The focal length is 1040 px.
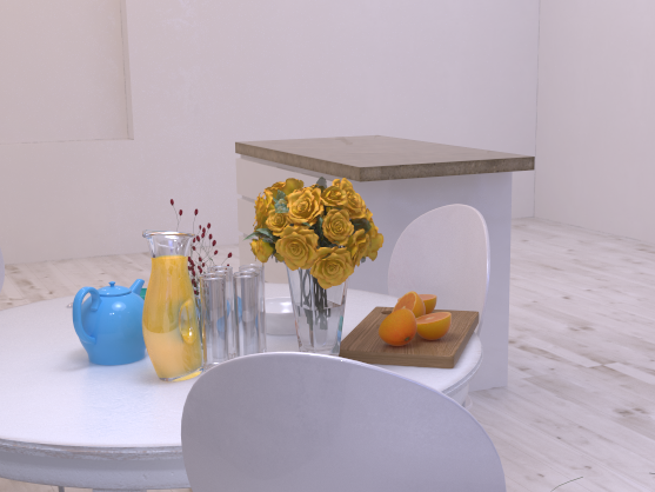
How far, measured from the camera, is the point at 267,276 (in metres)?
4.09

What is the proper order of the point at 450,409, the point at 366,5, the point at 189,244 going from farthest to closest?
the point at 366,5
the point at 189,244
the point at 450,409

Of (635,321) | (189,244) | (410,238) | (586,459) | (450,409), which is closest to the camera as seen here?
(450,409)

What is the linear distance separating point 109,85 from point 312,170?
320cm

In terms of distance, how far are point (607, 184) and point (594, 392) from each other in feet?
11.5

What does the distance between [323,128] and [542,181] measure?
175 centimetres

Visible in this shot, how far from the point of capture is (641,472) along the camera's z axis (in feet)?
9.70

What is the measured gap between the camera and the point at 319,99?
22.5ft

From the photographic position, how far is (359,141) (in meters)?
4.21

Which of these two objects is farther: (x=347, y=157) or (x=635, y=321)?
(x=635, y=321)

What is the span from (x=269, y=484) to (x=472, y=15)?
20.8 ft

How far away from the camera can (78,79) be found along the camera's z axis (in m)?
6.36

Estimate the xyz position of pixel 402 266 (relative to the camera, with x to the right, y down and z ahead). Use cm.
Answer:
(19, 5, 256)

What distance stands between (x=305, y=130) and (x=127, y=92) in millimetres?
1164

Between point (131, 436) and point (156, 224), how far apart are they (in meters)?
5.07

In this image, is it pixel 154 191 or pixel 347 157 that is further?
pixel 154 191

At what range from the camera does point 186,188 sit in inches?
260

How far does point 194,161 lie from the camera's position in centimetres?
659

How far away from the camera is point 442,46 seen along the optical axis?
718cm

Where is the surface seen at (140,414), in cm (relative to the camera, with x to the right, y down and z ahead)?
(-30, 27, 165)

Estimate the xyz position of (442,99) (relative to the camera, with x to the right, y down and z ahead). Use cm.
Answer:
(80, -101, 725)

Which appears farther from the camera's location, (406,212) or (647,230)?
(647,230)

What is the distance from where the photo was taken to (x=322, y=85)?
686 cm
